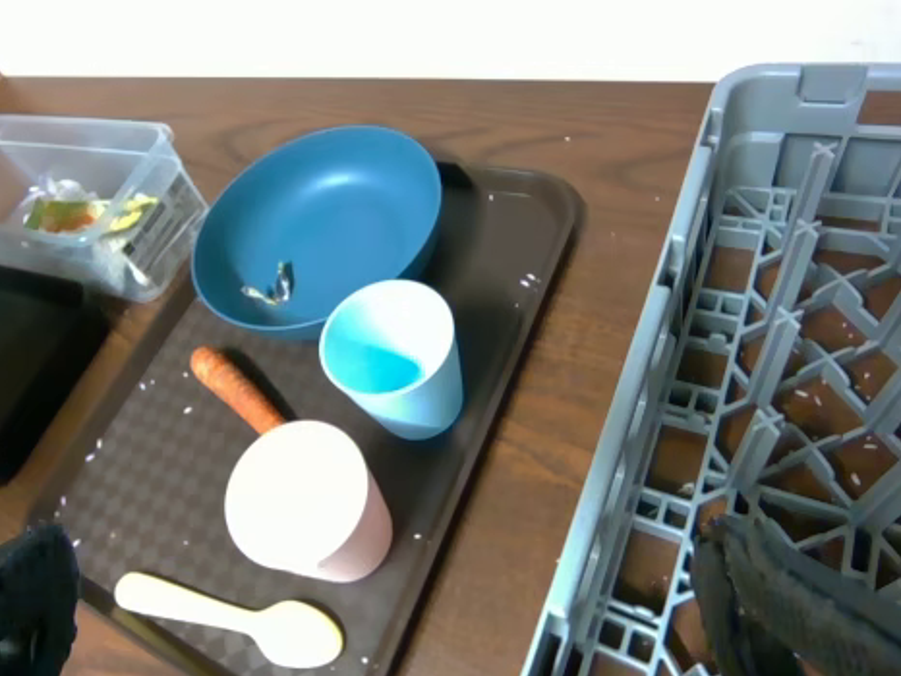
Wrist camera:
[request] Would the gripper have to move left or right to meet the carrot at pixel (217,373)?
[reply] Left
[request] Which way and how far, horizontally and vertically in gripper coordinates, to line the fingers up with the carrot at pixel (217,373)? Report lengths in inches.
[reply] Left 4.5 in, down 5.3 in
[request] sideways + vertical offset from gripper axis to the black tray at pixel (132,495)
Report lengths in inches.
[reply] Left 6.9 in, down 8.4 in
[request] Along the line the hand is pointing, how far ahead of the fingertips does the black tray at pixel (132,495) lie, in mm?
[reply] 290 mm
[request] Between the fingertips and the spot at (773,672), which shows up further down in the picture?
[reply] The spot at (773,672)
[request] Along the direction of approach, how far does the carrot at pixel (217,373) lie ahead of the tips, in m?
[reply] 0.331 m
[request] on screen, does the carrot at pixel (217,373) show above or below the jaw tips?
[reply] Above
